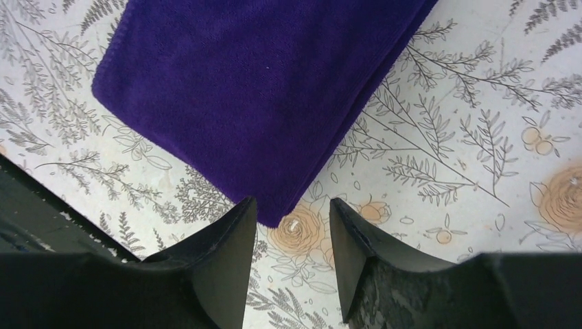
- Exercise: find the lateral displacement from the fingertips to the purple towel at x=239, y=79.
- 3.4 cm to the left, approximately.
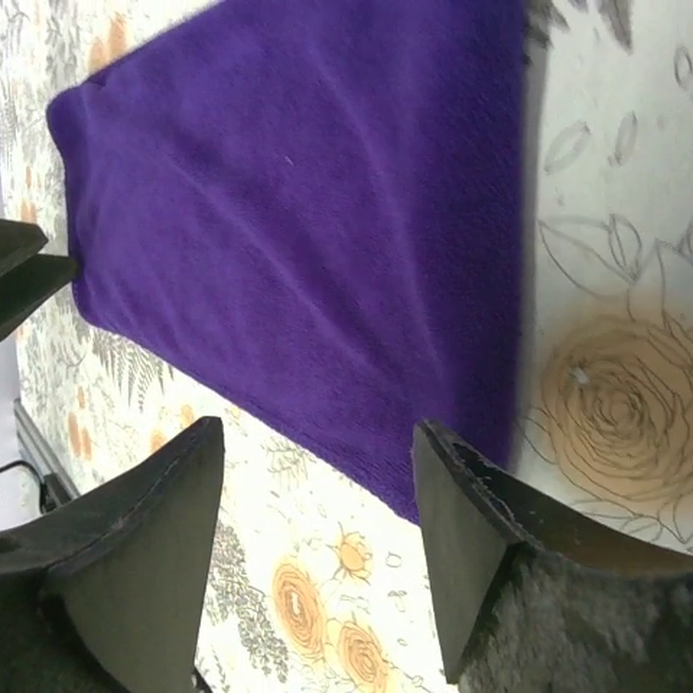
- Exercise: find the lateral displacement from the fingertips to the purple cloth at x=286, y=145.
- 1.1 cm to the left, approximately.
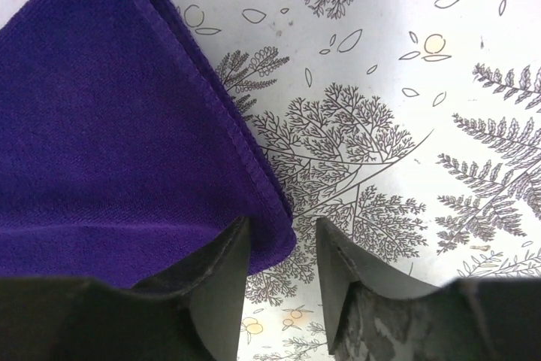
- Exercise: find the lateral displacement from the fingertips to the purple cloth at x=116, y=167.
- 8.3 cm to the left, approximately.
